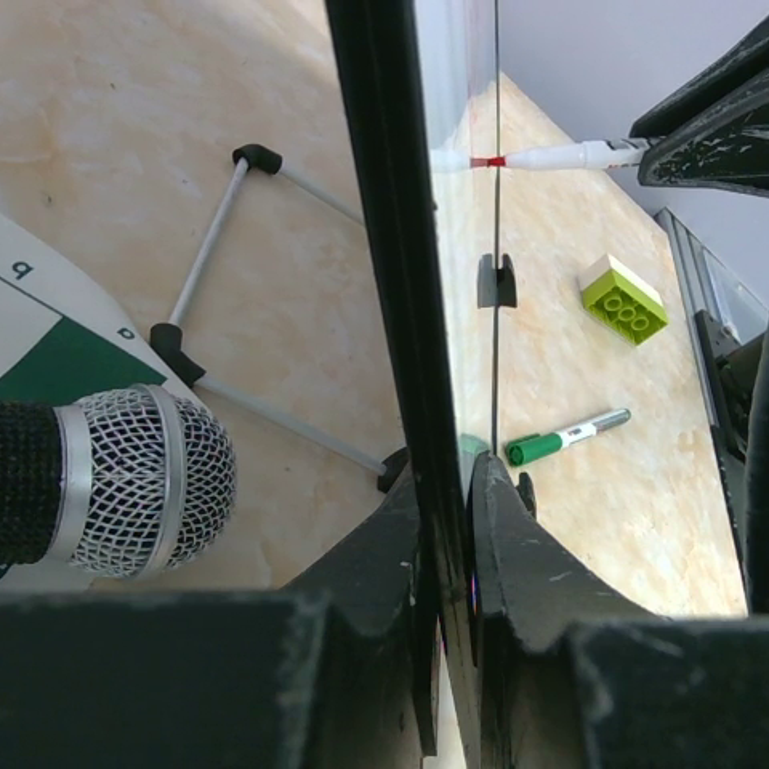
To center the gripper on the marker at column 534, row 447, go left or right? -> right
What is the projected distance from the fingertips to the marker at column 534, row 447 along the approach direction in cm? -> 12.8 centimeters
